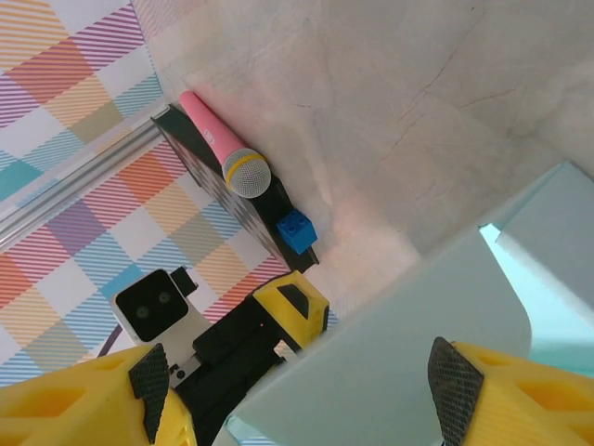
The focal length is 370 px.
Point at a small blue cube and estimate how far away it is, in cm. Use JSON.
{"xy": [295, 228], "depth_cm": 43.5}
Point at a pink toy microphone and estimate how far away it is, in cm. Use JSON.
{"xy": [246, 171], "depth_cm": 39.6}
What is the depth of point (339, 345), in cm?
12.8
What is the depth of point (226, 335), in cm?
26.8
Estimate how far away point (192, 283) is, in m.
0.29
